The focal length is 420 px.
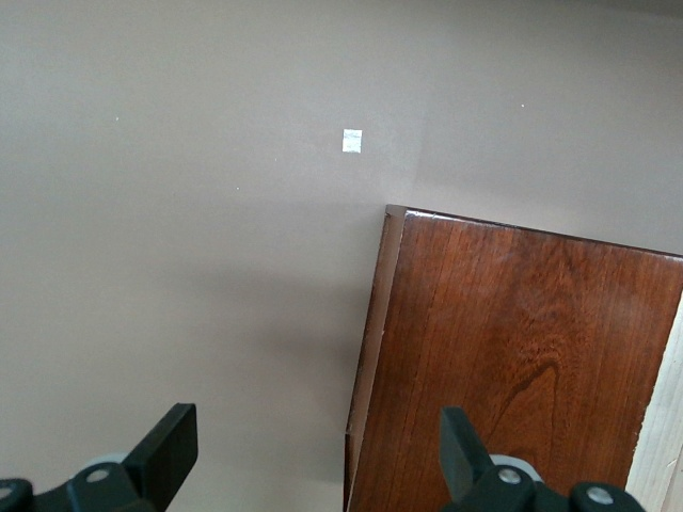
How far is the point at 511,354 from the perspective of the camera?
0.373 meters

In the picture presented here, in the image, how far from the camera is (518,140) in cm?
55.1

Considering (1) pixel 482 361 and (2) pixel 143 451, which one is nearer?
(2) pixel 143 451

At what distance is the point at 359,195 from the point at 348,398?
292 millimetres

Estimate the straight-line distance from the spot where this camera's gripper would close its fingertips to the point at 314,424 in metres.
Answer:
0.479

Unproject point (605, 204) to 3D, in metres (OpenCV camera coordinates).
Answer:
(0.358, -0.078, 0.563)

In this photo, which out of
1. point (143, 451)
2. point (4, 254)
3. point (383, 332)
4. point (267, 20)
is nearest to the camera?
point (143, 451)

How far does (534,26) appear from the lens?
53.0 centimetres

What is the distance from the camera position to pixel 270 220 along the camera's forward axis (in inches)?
22.31

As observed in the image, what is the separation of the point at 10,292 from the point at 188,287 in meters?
0.256

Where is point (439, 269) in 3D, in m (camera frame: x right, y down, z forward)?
(0.082, 0.008, 0.361)

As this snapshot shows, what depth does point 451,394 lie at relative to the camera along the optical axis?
37.8cm

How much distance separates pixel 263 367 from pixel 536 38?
1.896ft

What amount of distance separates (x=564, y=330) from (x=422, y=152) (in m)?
0.293

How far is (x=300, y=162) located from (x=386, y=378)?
314mm

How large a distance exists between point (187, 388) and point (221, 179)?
307 mm

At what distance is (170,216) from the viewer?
566 mm

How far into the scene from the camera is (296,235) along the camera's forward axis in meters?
0.569

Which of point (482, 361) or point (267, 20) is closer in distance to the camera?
point (482, 361)

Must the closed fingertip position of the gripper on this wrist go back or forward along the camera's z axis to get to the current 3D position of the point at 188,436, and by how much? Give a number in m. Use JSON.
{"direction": "back", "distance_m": 0.020}

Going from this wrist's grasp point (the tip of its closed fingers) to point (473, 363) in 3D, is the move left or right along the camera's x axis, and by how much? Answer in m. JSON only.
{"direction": "right", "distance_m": 0.127}

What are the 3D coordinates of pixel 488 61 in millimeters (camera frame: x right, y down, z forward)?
(187, -260, 536)

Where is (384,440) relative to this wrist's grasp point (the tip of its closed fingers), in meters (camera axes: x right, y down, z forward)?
(0.048, 0.105, 0.220)

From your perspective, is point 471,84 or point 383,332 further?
point 471,84

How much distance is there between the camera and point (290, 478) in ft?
2.036

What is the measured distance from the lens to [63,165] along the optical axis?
55.7 cm

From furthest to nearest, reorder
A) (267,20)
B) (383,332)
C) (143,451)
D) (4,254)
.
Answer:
(4,254)
(267,20)
(383,332)
(143,451)
